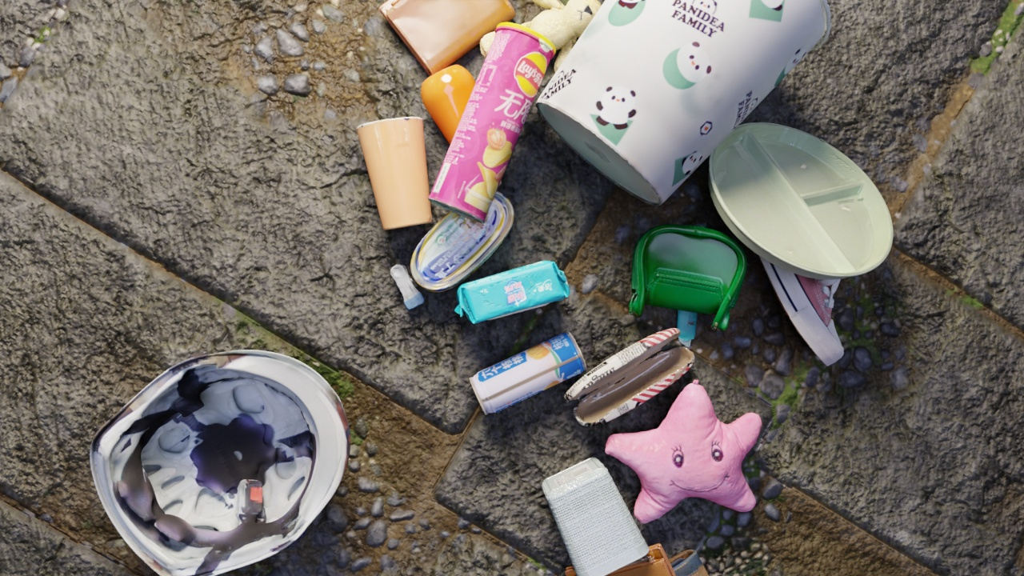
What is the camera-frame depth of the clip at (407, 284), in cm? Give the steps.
Edges: (395, 264), (417, 307)
Actual span across the view ≈ 5.8 cm
Apparent span = √((417 − 395)² + (307 − 264)²) = 48 px
Focal length ≈ 730 px
Depth = focal length × actual span ÷ apparent span = 730 × 5.8 ÷ 48 = 88.2 cm
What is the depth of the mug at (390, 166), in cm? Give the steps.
Edges: (388, 118), (406, 227)
Actual span across the view ≈ 13.0 cm
Apparent span = √((406 − 388)² + (227 − 118)²) = 110 px
Depth = focal length × actual span ÷ apparent span = 730 × 13.0 ÷ 110 = 86.3 cm
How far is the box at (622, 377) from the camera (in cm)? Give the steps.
Edges: (574, 416), (690, 350)
Actual span across the view ≈ 16.2 cm
Apparent span = √((690 − 574)² + (416 − 350)²) = 133 px
Depth = focal length × actual span ÷ apparent span = 730 × 16.2 ÷ 133 = 88.9 cm
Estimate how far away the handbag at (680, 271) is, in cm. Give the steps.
Edges: (631, 276), (744, 276)
Actual span across the view ≈ 13.6 cm
Apparent span = 744 − 631 = 113 px
Depth = focal length × actual span ÷ apparent span = 730 × 13.6 ÷ 113 = 87.9 cm
